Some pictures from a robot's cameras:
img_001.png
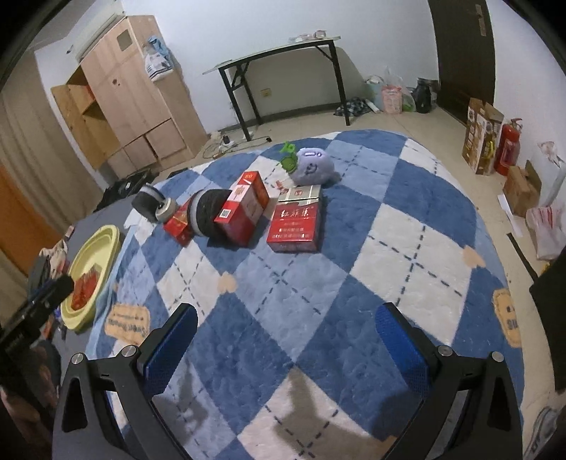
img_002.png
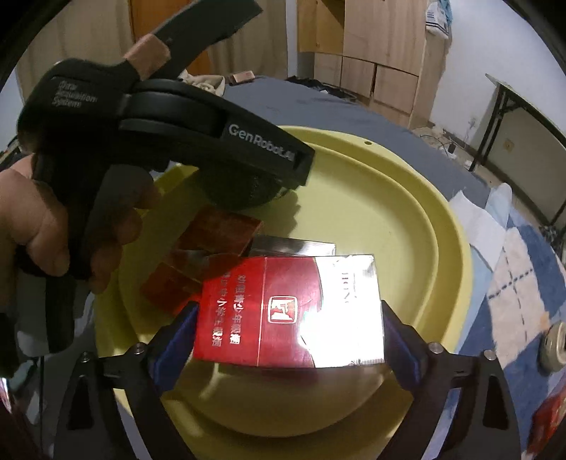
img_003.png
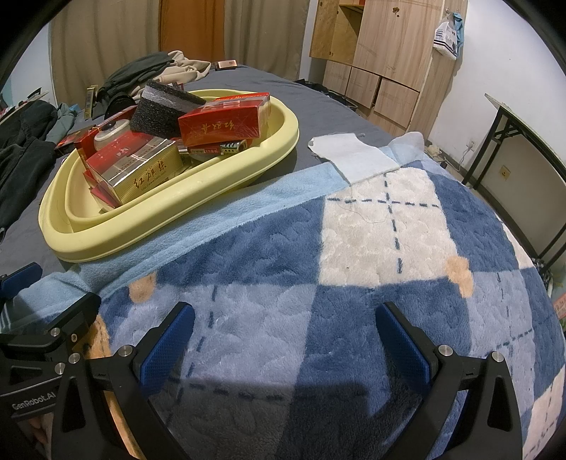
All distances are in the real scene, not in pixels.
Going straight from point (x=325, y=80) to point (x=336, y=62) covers 26 cm.
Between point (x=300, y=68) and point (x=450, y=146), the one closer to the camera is point (x=450, y=146).
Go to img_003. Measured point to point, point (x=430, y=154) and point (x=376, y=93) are 66 cm apart.
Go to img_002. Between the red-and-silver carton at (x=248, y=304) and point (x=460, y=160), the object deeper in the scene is point (x=460, y=160).
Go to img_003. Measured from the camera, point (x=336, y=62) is 143 cm away.
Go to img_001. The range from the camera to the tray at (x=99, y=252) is 48 cm.
